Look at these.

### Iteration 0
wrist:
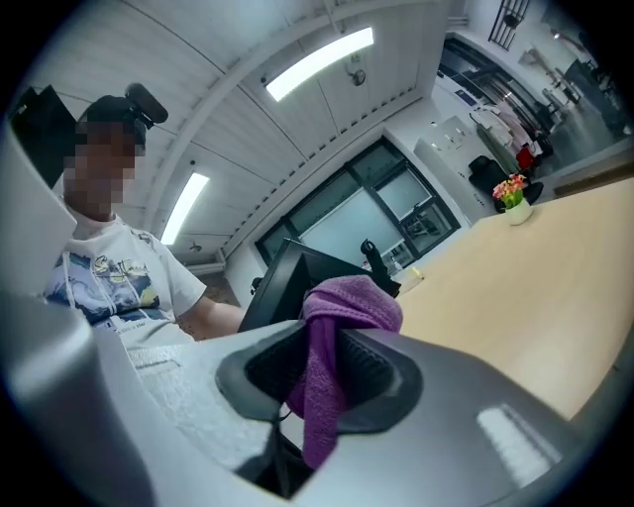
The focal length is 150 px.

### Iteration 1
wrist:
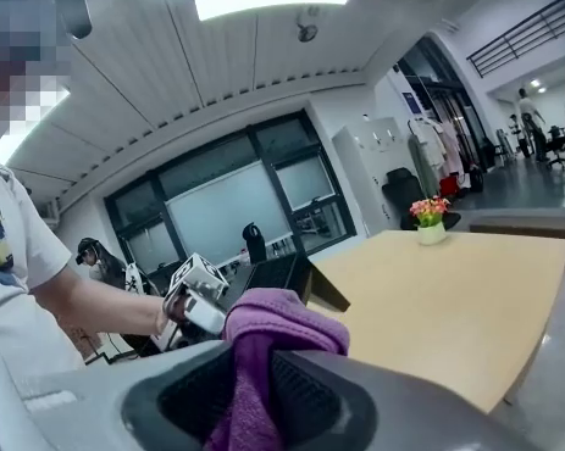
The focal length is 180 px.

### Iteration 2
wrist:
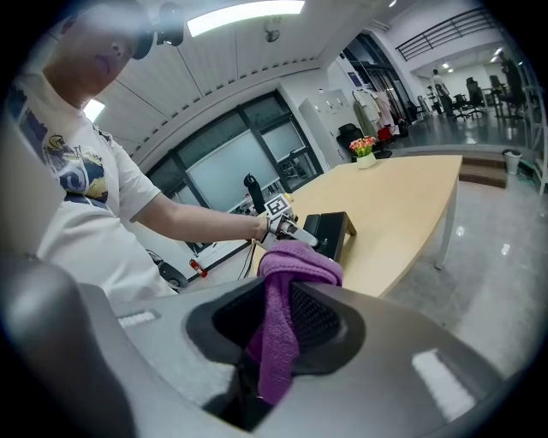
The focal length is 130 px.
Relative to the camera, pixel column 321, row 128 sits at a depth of 1.9 meters.
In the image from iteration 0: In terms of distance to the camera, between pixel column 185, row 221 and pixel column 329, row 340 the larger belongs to pixel column 185, row 221.
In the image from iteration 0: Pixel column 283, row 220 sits 3.0 meters from the camera.
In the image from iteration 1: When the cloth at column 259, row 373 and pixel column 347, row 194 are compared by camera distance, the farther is pixel column 347, row 194.
